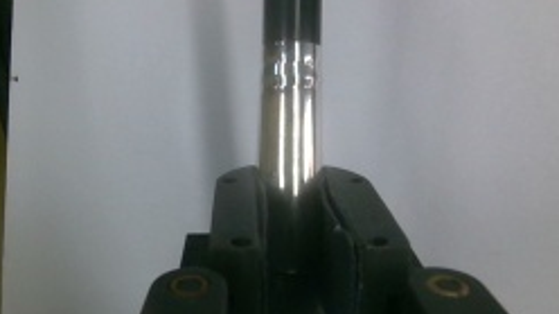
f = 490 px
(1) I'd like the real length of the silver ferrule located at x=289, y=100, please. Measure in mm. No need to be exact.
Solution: 26
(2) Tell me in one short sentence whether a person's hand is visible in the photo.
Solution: No, there is no hand in view.
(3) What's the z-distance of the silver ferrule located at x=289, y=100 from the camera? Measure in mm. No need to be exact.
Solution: 83
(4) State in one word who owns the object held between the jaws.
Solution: Unknown
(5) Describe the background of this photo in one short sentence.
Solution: The background is a plain, pale greyish-white surface.
